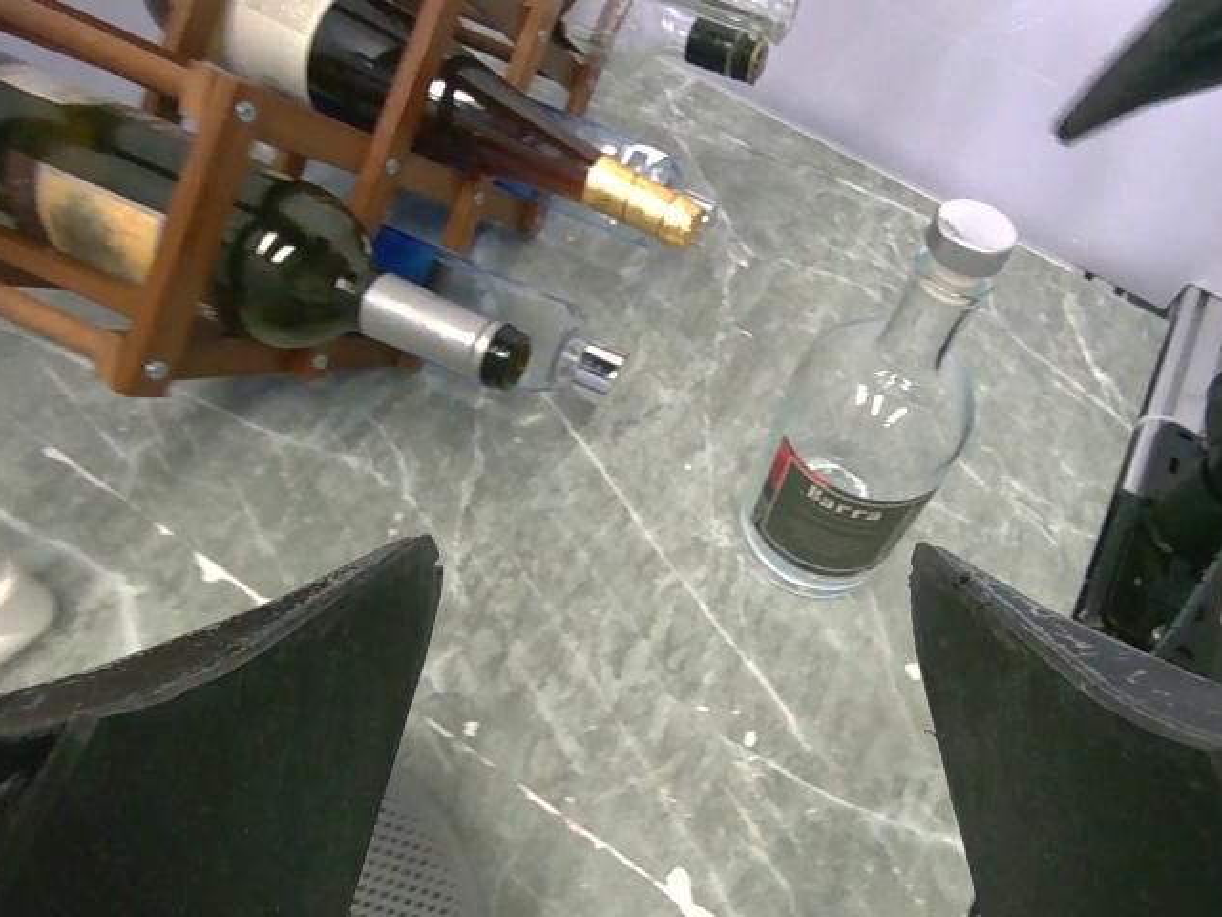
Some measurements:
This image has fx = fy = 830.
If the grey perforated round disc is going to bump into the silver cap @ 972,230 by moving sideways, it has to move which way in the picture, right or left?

right

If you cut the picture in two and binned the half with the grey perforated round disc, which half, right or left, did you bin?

left

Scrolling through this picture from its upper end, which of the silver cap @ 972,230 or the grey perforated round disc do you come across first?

the silver cap

